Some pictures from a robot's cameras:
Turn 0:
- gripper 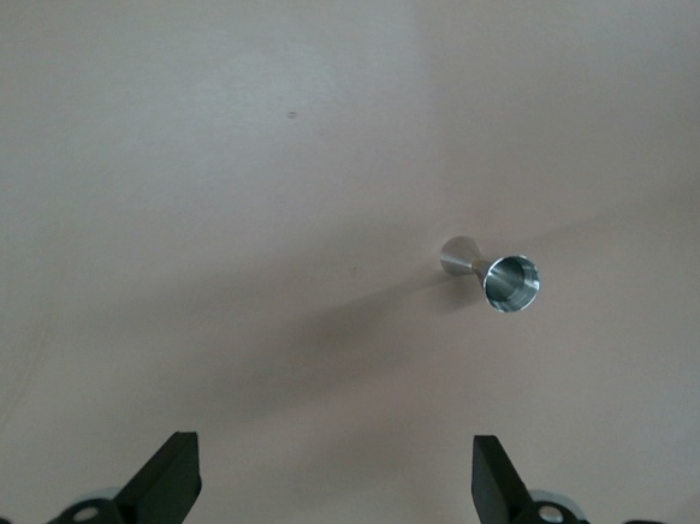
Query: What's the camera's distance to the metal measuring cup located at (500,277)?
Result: 39.3 centimeters
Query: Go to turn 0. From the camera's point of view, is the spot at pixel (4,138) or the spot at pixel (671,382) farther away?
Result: the spot at pixel (671,382)
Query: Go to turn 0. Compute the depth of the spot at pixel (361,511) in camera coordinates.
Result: 51.1 centimeters
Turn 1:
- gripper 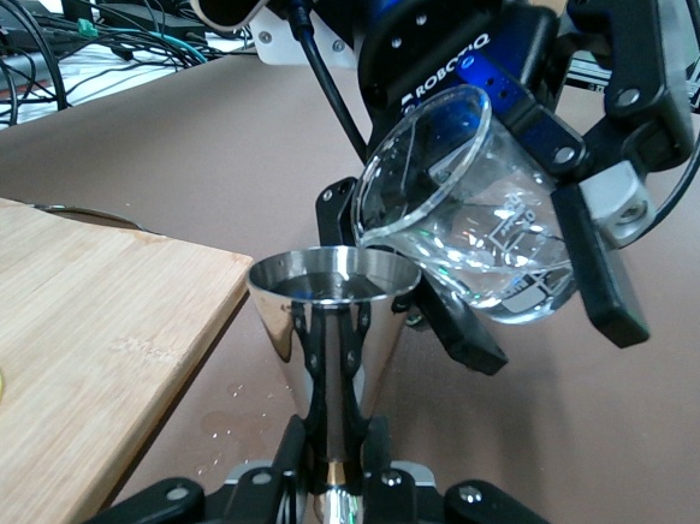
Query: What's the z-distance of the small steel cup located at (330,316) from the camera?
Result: 11.2 centimeters
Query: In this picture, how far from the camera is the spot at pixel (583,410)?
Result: 25.3 centimeters
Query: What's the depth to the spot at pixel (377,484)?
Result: 11.3 centimeters
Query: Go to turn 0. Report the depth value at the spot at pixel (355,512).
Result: 51.0 centimeters
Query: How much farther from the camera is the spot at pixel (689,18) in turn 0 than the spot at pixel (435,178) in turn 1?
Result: 29.2 centimeters
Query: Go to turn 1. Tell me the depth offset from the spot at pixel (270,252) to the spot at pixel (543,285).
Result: -18.0 centimeters
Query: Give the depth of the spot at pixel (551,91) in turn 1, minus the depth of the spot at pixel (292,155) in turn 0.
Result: -23.8 centimeters
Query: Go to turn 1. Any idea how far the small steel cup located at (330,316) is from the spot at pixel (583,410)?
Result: 20.8 centimeters
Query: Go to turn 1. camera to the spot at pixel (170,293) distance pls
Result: 25.8 centimeters
